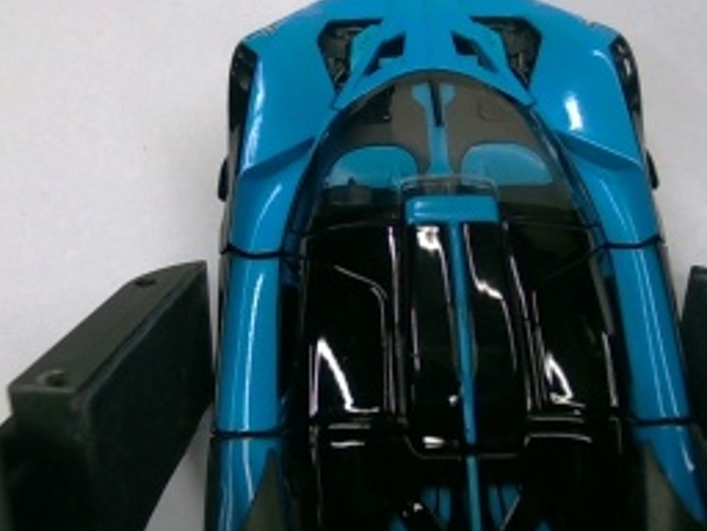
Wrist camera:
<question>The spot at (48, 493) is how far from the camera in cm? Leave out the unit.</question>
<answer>6</answer>
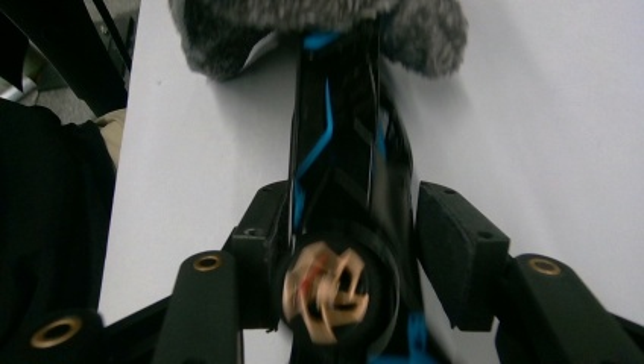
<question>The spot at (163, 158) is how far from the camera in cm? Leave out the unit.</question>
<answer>16</answer>
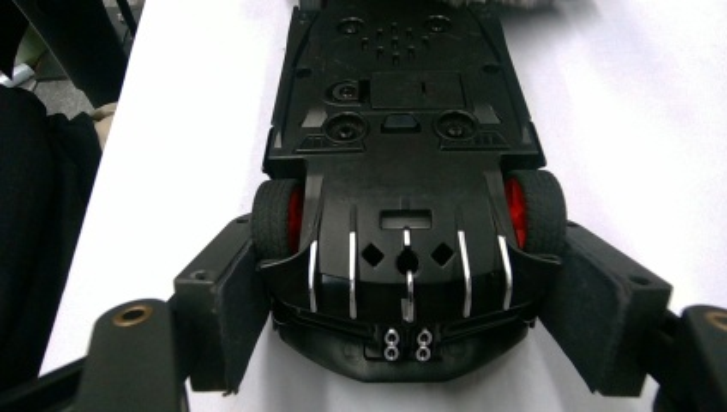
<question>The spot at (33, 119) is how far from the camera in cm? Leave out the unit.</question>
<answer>23</answer>
